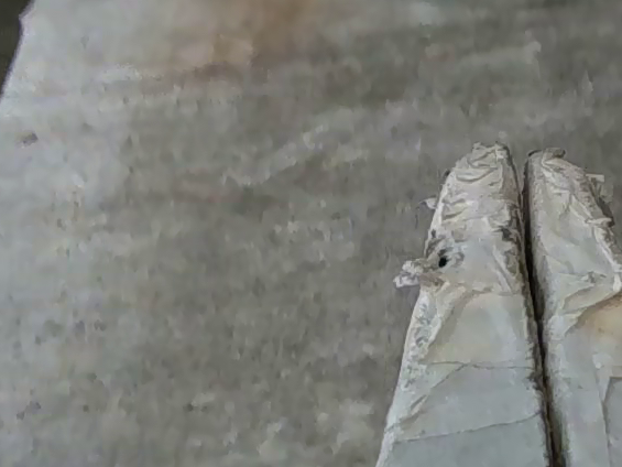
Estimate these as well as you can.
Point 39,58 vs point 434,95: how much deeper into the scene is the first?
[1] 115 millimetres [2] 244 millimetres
2
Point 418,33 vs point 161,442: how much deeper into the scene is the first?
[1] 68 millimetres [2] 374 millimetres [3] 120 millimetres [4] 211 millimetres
4
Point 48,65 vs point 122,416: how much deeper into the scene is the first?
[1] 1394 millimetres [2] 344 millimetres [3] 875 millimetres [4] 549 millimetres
2
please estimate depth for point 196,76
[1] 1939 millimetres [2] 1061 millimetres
2
